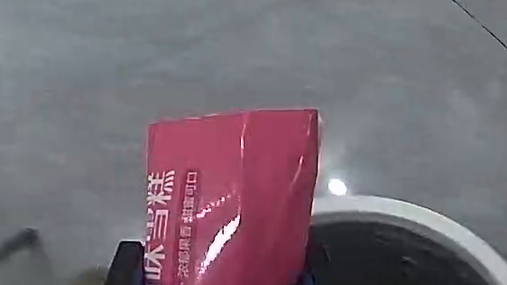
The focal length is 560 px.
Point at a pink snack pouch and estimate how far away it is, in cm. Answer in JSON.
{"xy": [231, 180], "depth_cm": 10.6}
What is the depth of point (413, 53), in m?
0.81
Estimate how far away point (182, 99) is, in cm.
85.4
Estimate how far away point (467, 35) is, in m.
0.81
